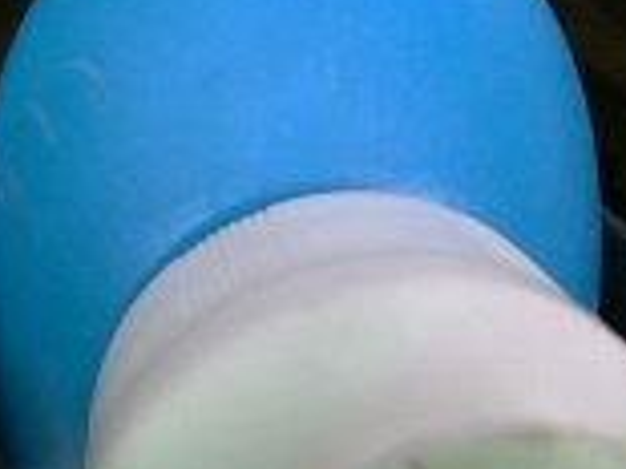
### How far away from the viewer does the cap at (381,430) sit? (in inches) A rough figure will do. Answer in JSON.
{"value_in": 2}

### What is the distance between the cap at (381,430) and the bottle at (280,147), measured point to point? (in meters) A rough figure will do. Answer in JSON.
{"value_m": 0.03}

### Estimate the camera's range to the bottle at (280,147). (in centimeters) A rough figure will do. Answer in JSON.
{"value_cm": 8}

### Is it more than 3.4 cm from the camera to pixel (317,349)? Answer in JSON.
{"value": true}

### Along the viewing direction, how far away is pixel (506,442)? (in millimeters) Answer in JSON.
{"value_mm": 55}

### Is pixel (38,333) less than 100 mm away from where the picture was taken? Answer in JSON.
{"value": true}

